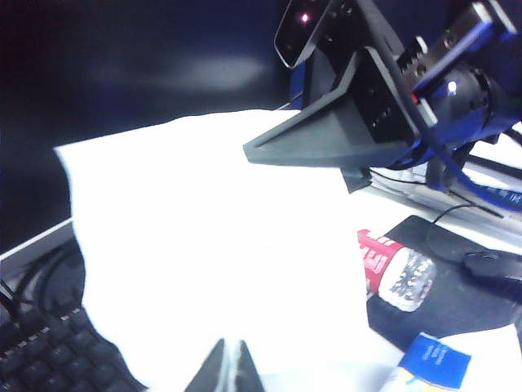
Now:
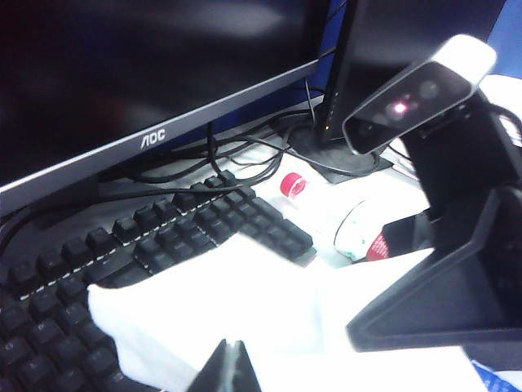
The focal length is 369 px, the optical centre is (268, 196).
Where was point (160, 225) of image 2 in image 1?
hidden
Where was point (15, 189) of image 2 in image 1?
[56, 231]
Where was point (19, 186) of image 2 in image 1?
[59, 229]
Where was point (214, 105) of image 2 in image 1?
hidden
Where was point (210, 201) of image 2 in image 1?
hidden
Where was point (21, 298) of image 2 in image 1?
[62, 318]
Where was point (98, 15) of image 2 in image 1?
[104, 107]
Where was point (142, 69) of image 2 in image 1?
hidden
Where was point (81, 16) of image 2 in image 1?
[92, 109]
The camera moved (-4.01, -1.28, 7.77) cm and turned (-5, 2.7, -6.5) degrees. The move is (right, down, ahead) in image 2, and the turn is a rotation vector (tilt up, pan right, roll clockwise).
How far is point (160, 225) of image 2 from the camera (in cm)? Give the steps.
Same point in image 1: hidden, so can't triangulate
Depth by eye ~ 33.4 cm
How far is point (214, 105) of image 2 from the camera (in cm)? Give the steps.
Same point in image 1: hidden, so can't triangulate
Depth by eye ~ 32.3 cm
